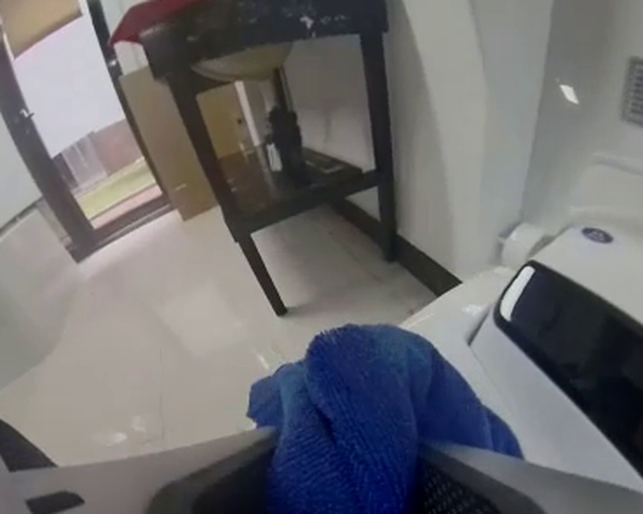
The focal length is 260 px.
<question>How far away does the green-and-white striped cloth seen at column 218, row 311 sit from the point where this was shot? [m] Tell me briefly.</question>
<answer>I can't see the green-and-white striped cloth here.</answer>
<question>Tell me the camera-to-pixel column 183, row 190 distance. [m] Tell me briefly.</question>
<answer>Pixel column 183, row 190 lies at roughly 1.857 m from the camera.</answer>
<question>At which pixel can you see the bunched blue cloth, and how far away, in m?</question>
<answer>column 356, row 439, 0.073 m</answer>
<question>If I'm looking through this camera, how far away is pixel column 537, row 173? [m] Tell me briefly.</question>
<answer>The distance from the camera to pixel column 537, row 173 is 0.466 m.</answer>
